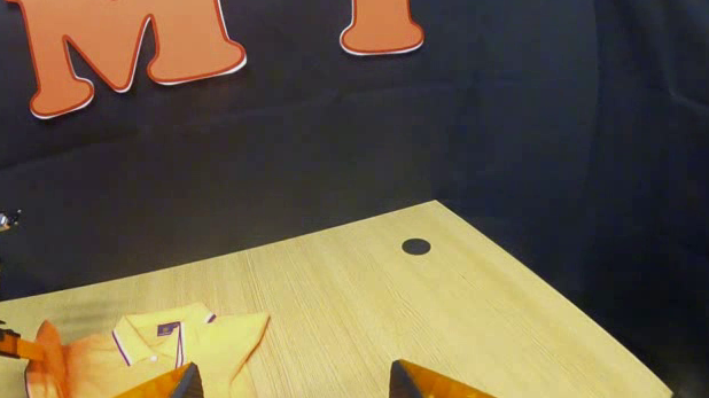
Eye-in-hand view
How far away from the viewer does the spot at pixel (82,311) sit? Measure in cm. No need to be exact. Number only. 49
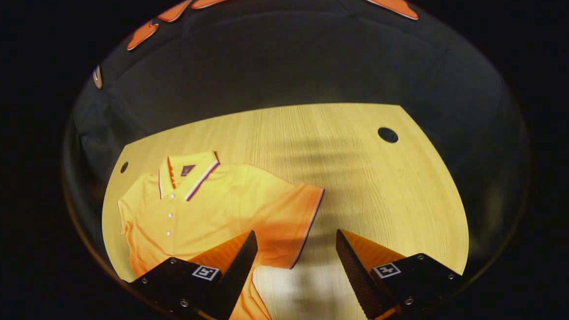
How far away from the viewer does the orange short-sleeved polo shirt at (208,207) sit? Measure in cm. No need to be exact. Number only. 23
